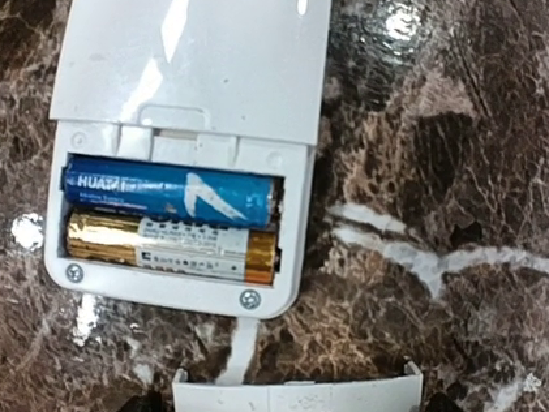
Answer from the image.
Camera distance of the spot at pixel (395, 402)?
8.9 centimeters
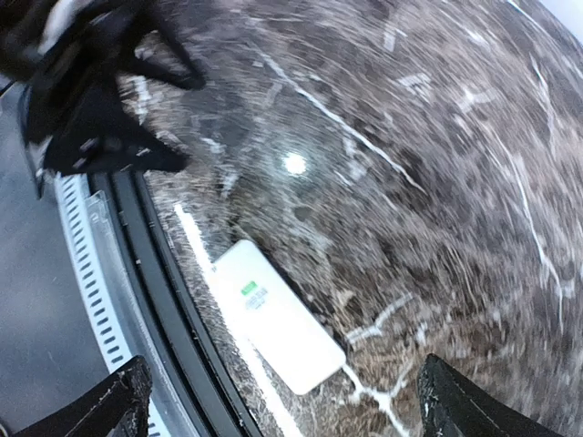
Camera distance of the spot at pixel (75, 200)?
32.0 centimeters
